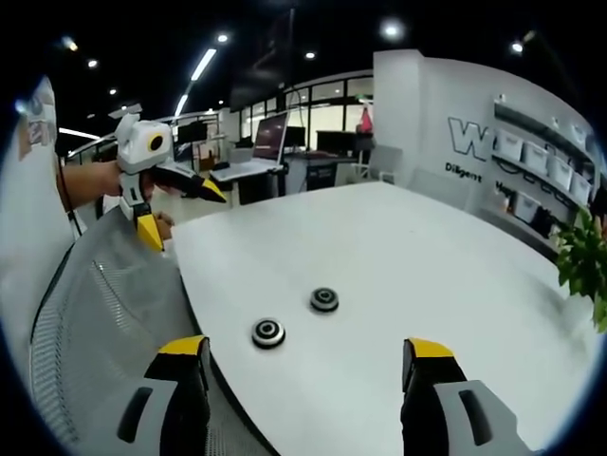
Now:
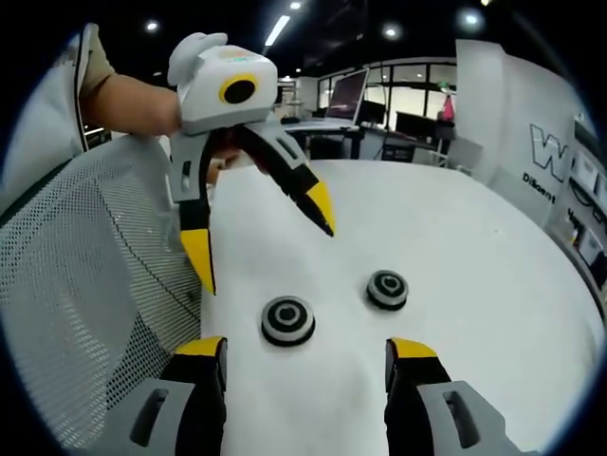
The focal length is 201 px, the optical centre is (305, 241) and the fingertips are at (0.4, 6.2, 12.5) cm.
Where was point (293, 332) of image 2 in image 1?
[273, 338]
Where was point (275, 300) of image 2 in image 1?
[258, 321]
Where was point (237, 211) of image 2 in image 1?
[193, 264]
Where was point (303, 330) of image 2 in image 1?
[278, 336]
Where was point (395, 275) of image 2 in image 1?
[327, 289]
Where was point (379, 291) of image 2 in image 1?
[319, 301]
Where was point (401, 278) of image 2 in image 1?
[332, 291]
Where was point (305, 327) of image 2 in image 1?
[280, 334]
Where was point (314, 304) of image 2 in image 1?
[279, 318]
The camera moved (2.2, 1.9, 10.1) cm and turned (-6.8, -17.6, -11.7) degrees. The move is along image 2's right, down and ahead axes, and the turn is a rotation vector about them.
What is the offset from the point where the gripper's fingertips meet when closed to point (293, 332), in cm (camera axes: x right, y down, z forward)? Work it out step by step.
Same point in image 1: (273, 338)
Lens distortion: too large to triangulate
Depth ≈ 14.1 cm
Right of the camera ≈ -0.9 cm
Down from the camera ≈ 6.9 cm
From the fingertips = (right, down, depth) − fingertips = (-0.9, 6.9, 14.1) − (0.4, 6.2, 12.5) = (-1.3, 0.7, 1.6) cm
Is that point where the fingertips would close? no
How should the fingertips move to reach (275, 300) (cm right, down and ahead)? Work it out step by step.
Same point in image 1: (258, 321)
Lens distortion: too large to triangulate
Depth ≈ 16.6 cm
Right of the camera ≈ -2.6 cm
Down from the camera ≈ 5.1 cm
From the fingertips = (right, down, depth) − fingertips = (-2.6, 5.1, 16.6) − (0.4, 6.2, 12.5) = (-3.0, -1.1, 4.1) cm
Is that point where the fingertips would close? no
